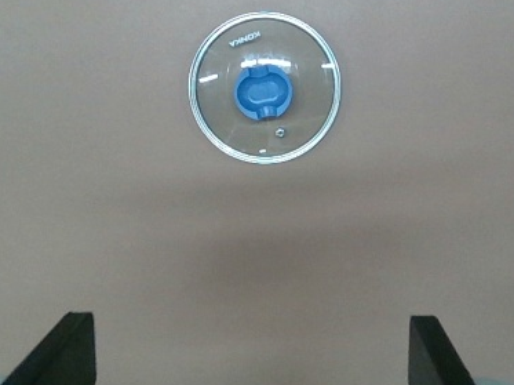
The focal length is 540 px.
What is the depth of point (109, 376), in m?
0.658
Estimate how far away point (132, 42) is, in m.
0.611
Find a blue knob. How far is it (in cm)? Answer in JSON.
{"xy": [263, 89], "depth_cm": 57.2}
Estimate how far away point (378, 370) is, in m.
0.651
